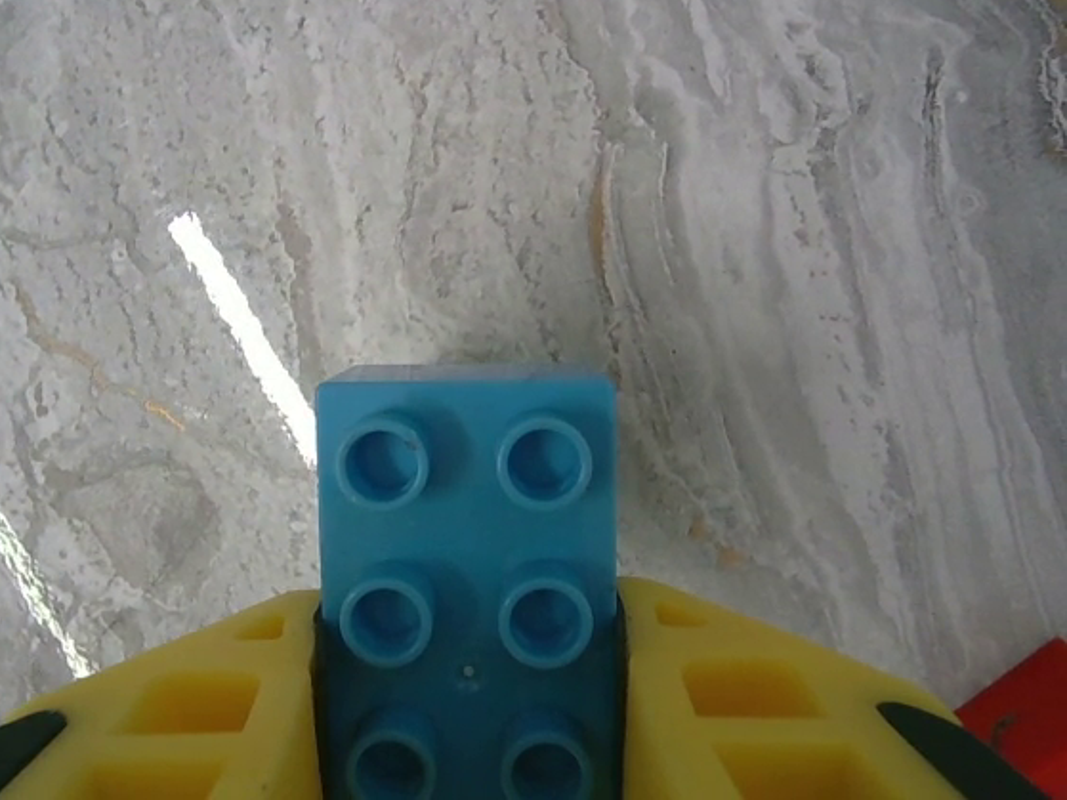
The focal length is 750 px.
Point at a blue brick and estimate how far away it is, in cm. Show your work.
Position in the image: (470, 642)
Edges: (322, 584), (614, 582)
Apparent size = √((614 − 322)² + (584 − 582)²) = 292 px
Physical size ≈ 3.1 cm
Distance = focal length × physical size ÷ apparent size = 750 × 3.1 ÷ 292 = 8.0 cm
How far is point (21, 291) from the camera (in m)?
0.153
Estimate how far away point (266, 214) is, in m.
0.142
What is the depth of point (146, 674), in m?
0.071
